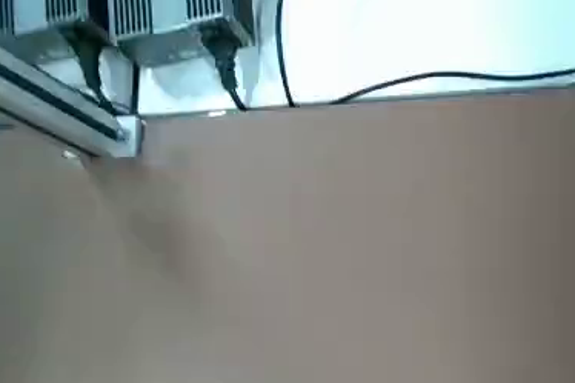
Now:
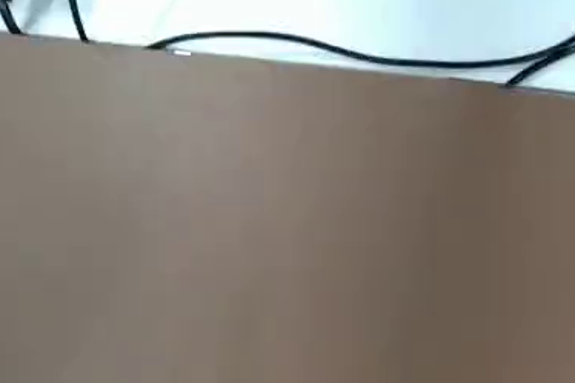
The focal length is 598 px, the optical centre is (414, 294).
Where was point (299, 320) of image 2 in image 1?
[501, 289]
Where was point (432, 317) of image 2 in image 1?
out of view
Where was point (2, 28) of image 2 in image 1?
[231, 106]
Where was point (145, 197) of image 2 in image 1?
[374, 219]
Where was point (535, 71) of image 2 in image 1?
out of view
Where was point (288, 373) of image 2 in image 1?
[501, 324]
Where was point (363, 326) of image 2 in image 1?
[545, 286]
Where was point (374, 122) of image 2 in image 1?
[522, 132]
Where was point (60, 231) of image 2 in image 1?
[325, 253]
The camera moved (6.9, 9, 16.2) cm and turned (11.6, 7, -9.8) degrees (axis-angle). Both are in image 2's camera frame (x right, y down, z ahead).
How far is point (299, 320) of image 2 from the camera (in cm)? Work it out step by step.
Match in image 1: (501, 289)
Lens distortion: small
With the camera's turn undone = (501, 289) rotated by (-11.6, -7, 9.8) degrees = (418, 419)
Disparity in x = 418 − 299 = 119 px
Pixels from centre = 418 − 414 = 4 px
Depth = (focal length × move right − pixels from centre × move ahead) / disparity = (598 × 6.9 − 4 × 16.2) / 119 = (4126.2 − 64.8) / 119 = 4061.4 / 119 = 34.1 cm
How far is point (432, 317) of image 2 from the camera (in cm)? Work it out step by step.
Match in image 1: out of view, so can't triangulate
Depth ≈ 33.9 cm
